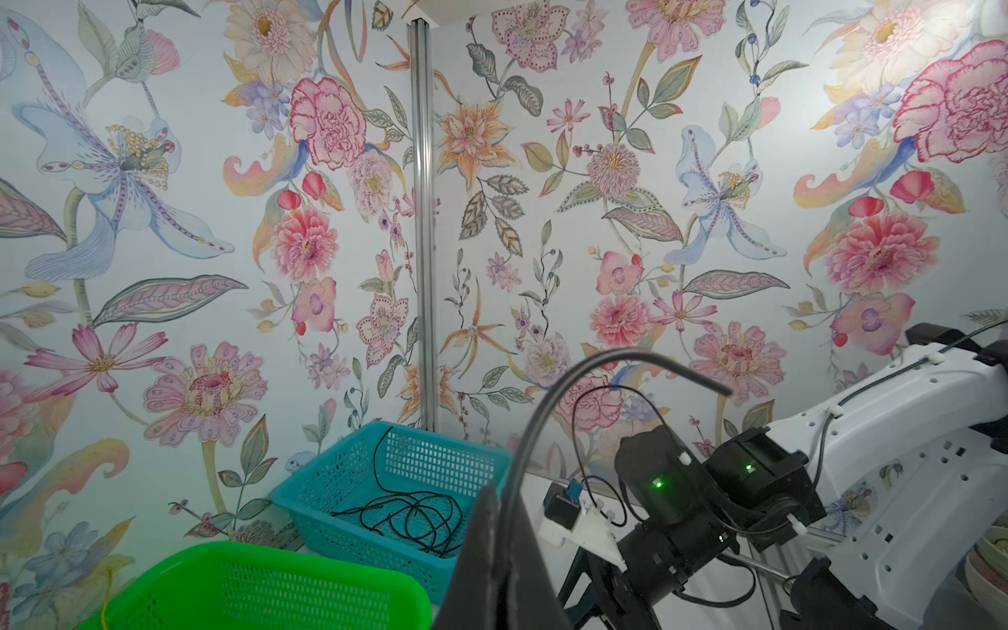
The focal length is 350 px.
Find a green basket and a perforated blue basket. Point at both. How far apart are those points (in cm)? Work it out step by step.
Green basket: pixel (222, 585), depth ≈ 47.0 cm
Perforated blue basket: pixel (421, 460), depth ≈ 74.6 cm
Gap across the image ≈ 21.0 cm
Depth gap = 74.6 − 47.0 = 27.6 cm
Distance = √(gap across the image² + depth gap²) = √(21.0² + 27.6²) = 34.7 cm
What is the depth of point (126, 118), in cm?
39.9
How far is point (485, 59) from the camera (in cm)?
77.7
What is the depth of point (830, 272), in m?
0.599
